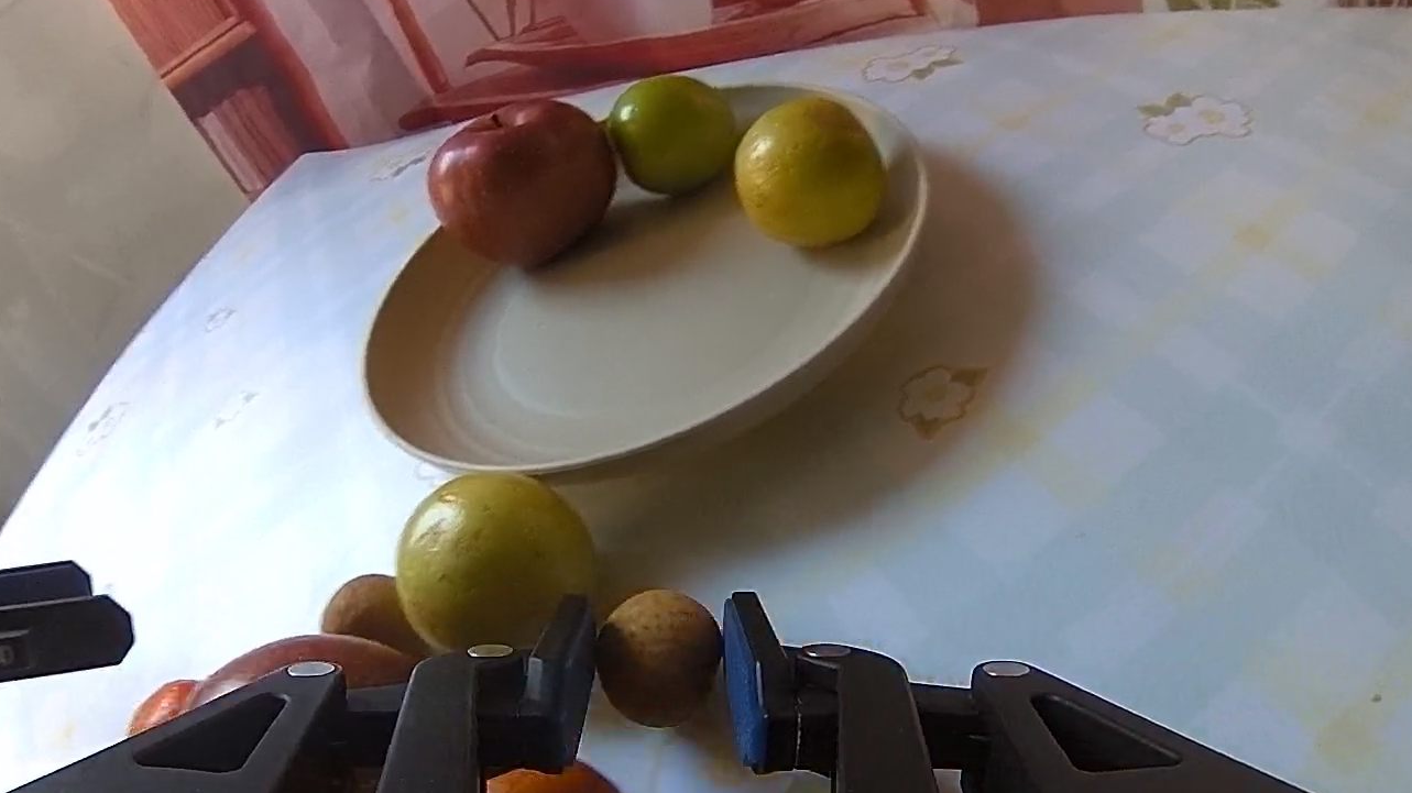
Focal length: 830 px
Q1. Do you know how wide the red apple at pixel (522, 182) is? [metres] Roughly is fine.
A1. Something like 0.07 metres.

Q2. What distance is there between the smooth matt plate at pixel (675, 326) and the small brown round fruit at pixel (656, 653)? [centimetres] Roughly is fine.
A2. It comes to 16 centimetres.

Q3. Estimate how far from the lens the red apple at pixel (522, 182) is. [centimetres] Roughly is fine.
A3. 28 centimetres or so.

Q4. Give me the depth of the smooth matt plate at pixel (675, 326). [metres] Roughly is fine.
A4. The camera is 0.26 metres from the smooth matt plate at pixel (675, 326).

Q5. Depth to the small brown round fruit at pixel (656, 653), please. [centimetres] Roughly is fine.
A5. Around 12 centimetres.

